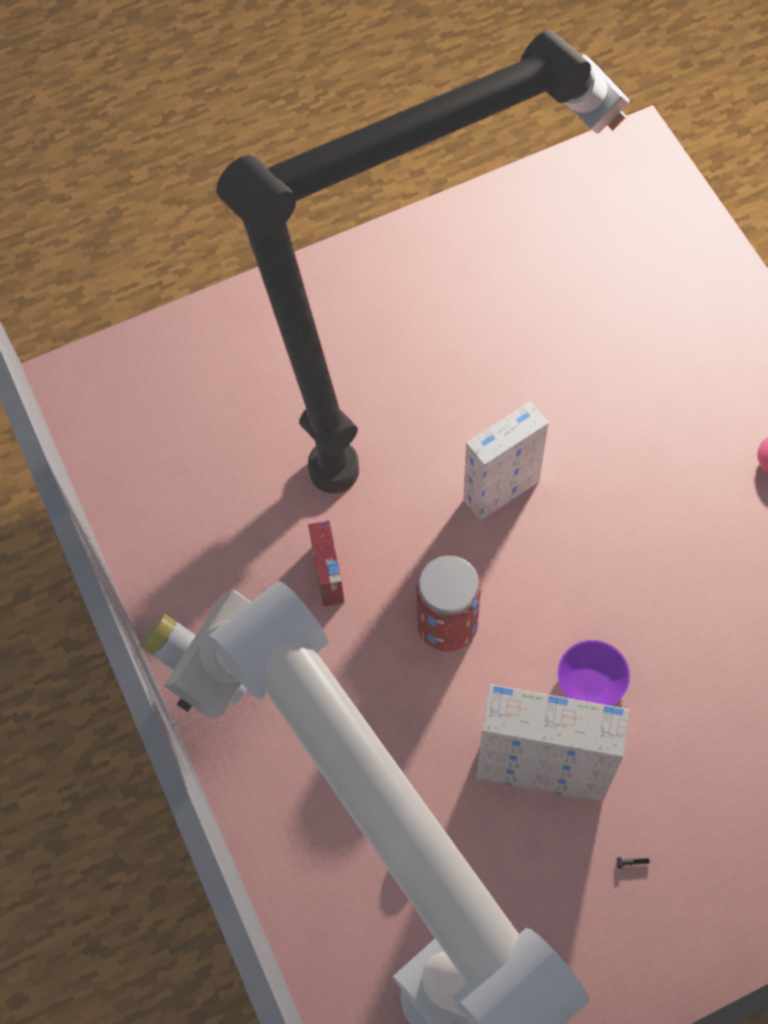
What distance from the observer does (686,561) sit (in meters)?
1.95

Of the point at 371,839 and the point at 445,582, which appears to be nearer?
the point at 371,839

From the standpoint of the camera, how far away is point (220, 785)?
6.031 ft

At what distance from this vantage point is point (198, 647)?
57.00 inches

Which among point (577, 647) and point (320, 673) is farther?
point (577, 647)

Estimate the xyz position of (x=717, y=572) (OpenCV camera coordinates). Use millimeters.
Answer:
(438, 79, 1939)

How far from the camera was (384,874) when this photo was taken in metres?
1.79

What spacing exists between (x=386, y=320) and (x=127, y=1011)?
114.5 cm

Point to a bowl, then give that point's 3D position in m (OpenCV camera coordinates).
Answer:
(594, 673), at (0.268, 0.206, 1.882)

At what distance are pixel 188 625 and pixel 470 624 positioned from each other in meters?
0.37

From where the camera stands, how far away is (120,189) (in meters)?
2.97

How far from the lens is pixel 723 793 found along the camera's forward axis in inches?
71.53

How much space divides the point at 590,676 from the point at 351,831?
0.36 meters

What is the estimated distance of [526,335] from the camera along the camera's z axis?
209.7cm

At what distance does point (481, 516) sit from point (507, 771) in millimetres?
363

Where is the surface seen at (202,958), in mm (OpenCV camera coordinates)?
(-287, 707, 2338)

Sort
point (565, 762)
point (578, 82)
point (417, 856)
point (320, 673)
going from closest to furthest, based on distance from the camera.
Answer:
point (417, 856) < point (320, 673) < point (578, 82) < point (565, 762)

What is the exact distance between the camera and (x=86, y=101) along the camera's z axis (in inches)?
120.59
